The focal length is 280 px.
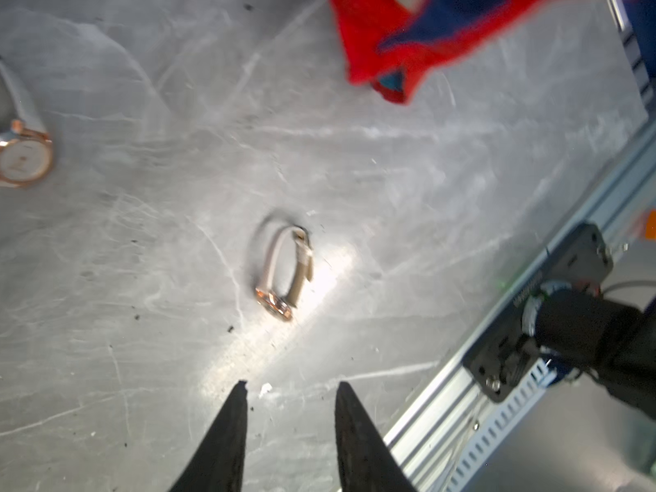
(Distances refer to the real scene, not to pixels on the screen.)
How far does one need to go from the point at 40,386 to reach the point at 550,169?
46.9 centimetres

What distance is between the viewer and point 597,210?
34.2 centimetres

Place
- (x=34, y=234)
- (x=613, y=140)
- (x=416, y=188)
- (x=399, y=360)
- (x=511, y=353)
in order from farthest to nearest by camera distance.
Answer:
(x=613, y=140) → (x=511, y=353) → (x=399, y=360) → (x=416, y=188) → (x=34, y=234)

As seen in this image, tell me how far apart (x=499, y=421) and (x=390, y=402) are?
15.3 cm

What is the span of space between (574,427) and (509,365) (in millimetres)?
178

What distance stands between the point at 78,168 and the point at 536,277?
16.30 inches

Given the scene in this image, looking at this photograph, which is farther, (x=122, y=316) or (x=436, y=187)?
(x=436, y=187)

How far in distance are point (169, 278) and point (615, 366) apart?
338mm

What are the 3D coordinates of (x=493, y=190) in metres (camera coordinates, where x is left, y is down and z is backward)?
(-0.154, -0.050, -0.283)

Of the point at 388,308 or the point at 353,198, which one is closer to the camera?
the point at 353,198

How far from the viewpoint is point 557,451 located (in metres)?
0.389

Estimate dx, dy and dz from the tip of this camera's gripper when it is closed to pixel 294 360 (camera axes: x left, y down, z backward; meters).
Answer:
(0.018, 0.042, -0.139)

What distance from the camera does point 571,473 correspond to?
408 mm

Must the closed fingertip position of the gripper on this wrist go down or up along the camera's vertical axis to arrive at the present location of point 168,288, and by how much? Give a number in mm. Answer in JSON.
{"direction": "up", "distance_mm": 20}

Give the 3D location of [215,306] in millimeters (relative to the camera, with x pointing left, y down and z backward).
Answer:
(87, 44, -203)

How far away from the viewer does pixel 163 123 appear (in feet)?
0.562

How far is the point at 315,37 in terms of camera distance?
0.200 m

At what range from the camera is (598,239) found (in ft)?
1.103

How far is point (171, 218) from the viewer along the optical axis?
18.2 centimetres

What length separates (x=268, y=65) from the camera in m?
0.191

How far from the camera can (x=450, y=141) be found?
257 mm

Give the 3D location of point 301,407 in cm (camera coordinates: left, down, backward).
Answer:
(2.5, 13.3, -24.4)

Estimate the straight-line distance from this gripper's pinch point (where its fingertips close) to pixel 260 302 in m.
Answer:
0.125

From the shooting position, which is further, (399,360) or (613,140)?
(613,140)

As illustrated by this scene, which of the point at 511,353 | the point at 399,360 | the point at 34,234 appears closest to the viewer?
the point at 34,234

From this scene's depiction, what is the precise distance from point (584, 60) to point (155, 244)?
42.1 cm

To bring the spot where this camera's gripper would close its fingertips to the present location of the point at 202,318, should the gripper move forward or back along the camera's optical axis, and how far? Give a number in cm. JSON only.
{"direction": "forward", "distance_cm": 10.5}
